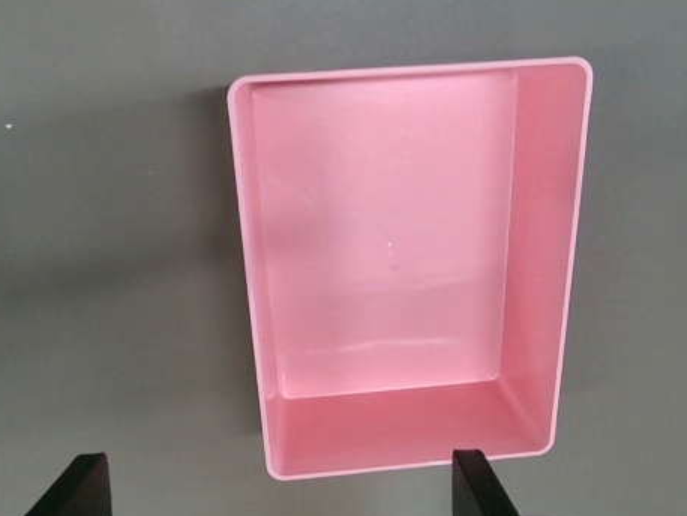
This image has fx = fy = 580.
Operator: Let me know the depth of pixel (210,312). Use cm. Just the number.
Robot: 52.5
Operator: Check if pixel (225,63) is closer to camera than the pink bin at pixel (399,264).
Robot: Yep
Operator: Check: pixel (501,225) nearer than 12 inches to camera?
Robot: Nope
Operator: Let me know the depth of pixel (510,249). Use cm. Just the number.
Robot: 53.0
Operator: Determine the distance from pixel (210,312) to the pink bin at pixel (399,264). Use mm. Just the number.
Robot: 177
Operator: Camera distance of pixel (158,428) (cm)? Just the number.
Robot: 56.3
